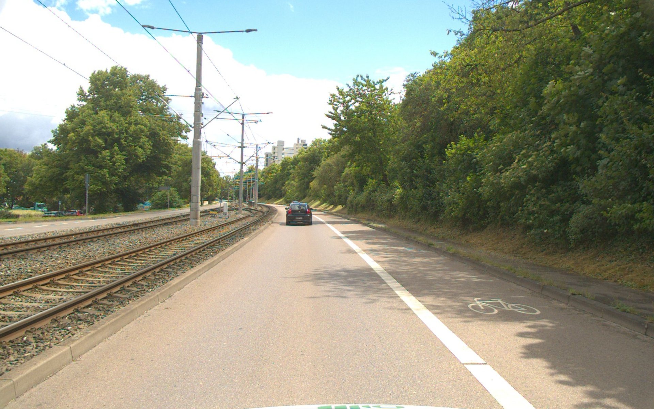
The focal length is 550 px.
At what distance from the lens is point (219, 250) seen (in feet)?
55.3

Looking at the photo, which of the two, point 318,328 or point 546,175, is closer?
point 318,328

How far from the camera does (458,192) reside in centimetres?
2173

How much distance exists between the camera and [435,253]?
1706 cm

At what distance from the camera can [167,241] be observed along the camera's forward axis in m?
18.9

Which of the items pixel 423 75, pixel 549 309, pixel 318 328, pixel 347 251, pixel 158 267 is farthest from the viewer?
pixel 423 75

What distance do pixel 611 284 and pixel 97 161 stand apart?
45.6 meters

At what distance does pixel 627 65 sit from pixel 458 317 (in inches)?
282

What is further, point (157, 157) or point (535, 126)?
point (157, 157)

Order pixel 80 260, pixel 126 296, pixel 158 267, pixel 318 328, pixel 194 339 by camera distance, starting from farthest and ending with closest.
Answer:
pixel 80 260, pixel 158 267, pixel 126 296, pixel 318 328, pixel 194 339

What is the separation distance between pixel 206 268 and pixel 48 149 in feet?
148

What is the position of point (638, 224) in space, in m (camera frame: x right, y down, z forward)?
(5.75, 0.41, 10.32)

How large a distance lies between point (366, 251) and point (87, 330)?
12.0m

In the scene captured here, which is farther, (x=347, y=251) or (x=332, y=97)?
(x=332, y=97)

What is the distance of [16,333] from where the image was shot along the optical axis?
6279 millimetres

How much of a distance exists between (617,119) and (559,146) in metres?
2.12

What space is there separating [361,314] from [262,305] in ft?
5.10

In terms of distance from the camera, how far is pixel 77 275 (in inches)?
450

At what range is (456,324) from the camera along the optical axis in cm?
714

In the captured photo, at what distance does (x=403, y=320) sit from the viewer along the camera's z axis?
288 inches

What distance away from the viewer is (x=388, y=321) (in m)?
7.27

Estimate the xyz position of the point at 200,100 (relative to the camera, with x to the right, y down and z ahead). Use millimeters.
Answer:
(-7613, -5513, 31691)

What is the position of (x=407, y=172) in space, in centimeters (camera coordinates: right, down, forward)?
(387, -137, 2825)
